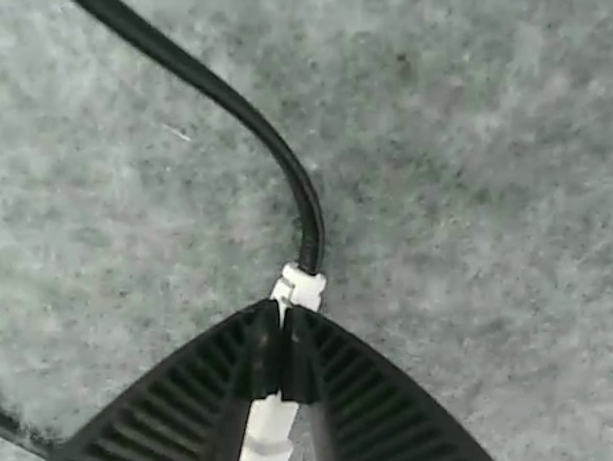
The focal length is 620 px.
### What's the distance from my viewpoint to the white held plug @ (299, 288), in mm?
128 mm.

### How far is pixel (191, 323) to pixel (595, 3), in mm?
99 mm.

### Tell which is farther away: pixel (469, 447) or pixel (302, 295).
Pixel (302, 295).

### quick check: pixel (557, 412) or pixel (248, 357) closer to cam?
Pixel (248, 357).

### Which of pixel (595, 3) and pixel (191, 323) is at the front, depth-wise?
Pixel (595, 3).

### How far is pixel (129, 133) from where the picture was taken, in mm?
117 mm.

